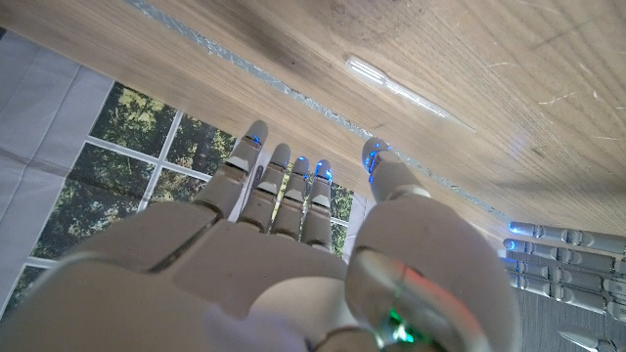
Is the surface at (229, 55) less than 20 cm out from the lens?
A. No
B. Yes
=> A
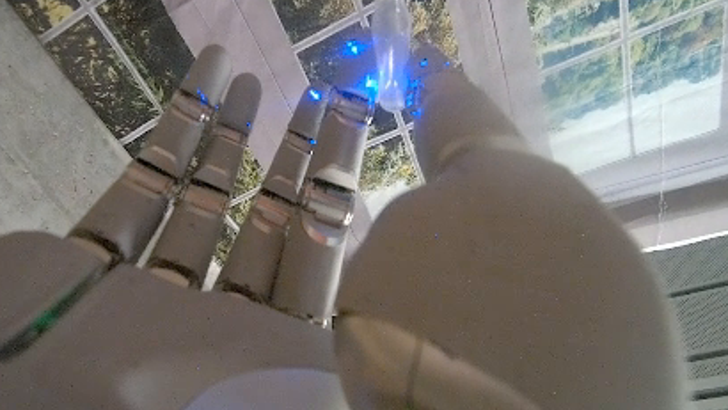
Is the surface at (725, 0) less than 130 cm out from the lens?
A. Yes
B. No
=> A
